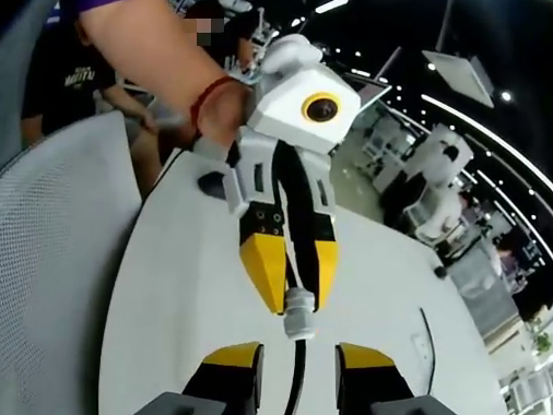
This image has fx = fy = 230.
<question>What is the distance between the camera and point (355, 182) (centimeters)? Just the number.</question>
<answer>377.0</answer>
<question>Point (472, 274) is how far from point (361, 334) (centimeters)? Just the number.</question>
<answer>92.8</answer>
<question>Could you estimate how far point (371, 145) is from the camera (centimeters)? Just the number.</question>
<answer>445.8</answer>
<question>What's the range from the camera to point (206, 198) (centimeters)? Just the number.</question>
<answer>43.9</answer>
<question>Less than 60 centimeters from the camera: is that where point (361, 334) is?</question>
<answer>yes</answer>
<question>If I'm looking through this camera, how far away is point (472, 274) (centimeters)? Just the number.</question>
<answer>79.6</answer>
